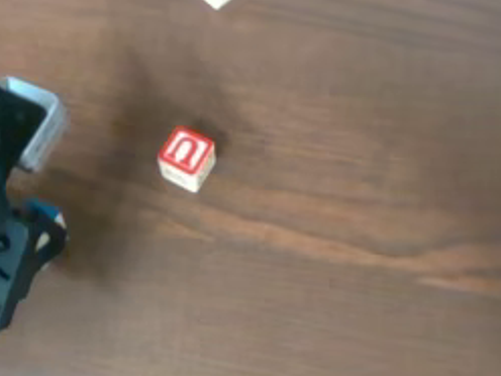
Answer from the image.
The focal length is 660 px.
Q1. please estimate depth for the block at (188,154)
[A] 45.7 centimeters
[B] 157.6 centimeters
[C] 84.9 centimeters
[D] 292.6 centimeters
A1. A

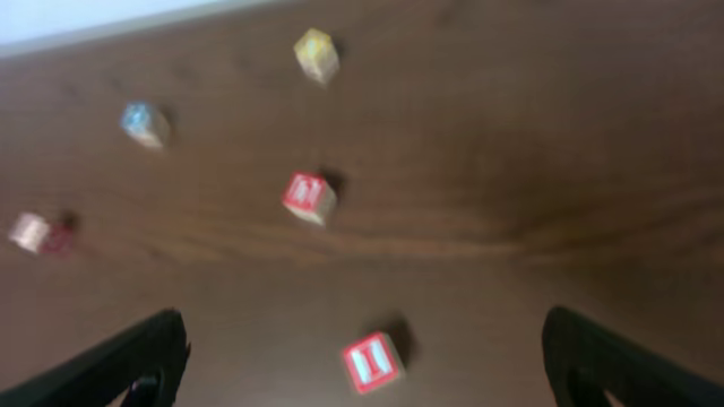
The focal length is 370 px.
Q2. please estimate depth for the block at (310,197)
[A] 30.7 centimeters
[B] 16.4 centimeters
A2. A

